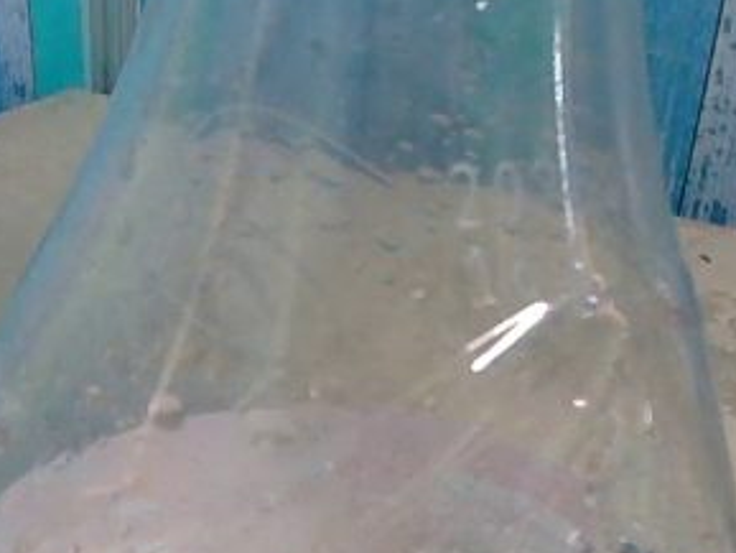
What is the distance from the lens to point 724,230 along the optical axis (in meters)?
0.634

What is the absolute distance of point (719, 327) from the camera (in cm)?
51.4

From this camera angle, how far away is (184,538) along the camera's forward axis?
0.075 metres

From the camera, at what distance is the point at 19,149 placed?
2.192 feet

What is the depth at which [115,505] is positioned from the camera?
0.077 meters
